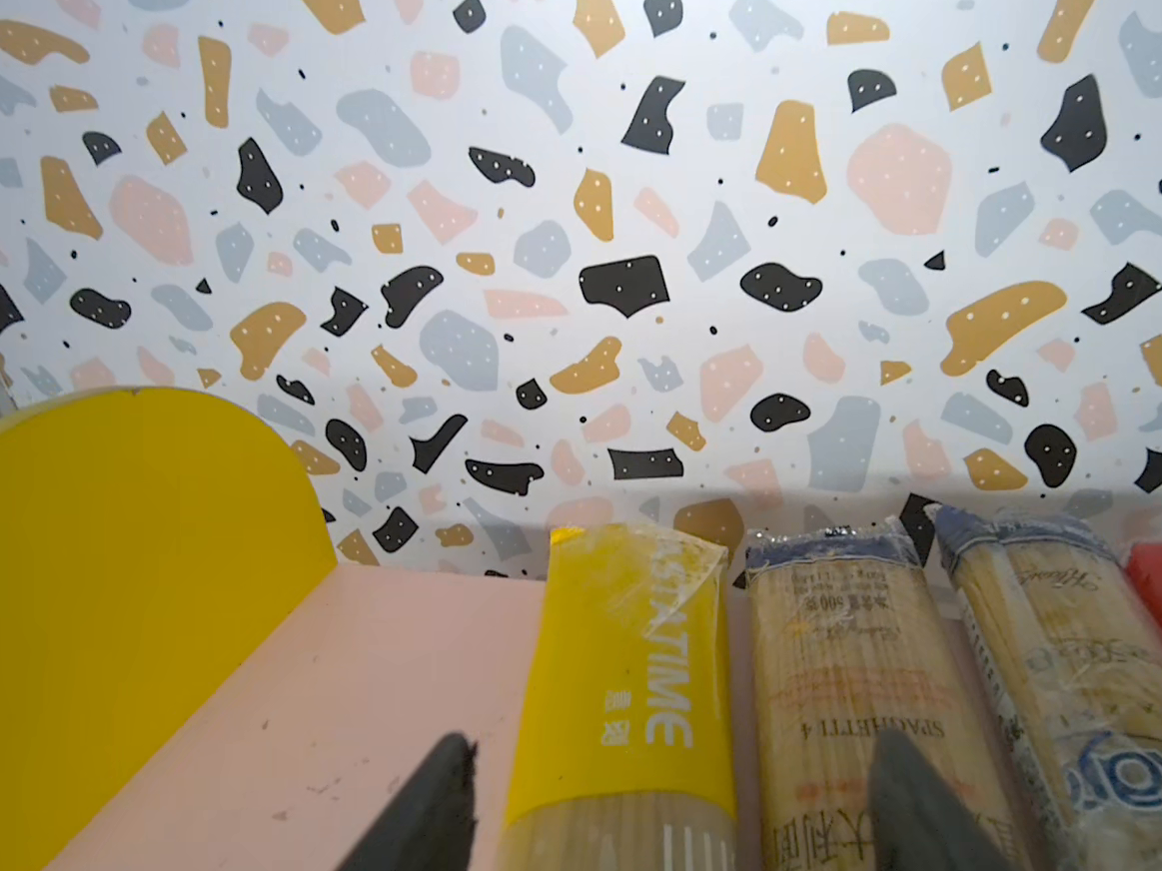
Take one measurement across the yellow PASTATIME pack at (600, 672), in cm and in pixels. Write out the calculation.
Real size ≈ 7.5 cm
Opposite edges: (530, 675), (727, 669)
Apparent size = sqrt((727 - 530)^2 + (675 - 669)^2) = 197 px
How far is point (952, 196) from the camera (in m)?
0.385
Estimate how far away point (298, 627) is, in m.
0.327
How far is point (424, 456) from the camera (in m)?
0.512
